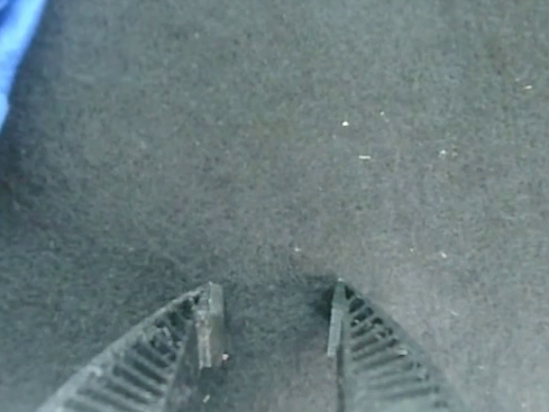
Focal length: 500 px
In the real scene, point (234,175) and point (364,147) are separated by 3.2 cm, point to point.
The distance separating point (497,191) and point (325,229) is roughly 4.4 cm.
Point (46,58) and point (271,328) sit about 8.2 cm from each other.
In camera coordinates, point (234,175) has a depth of 12.1 cm.
From where the picture was taken, point (271,328) is about 12.2 cm away.
Seen from the camera, point (364,147) lies at a depth of 12.4 cm.
The camera sees point (46,58) at a depth of 11.8 cm.
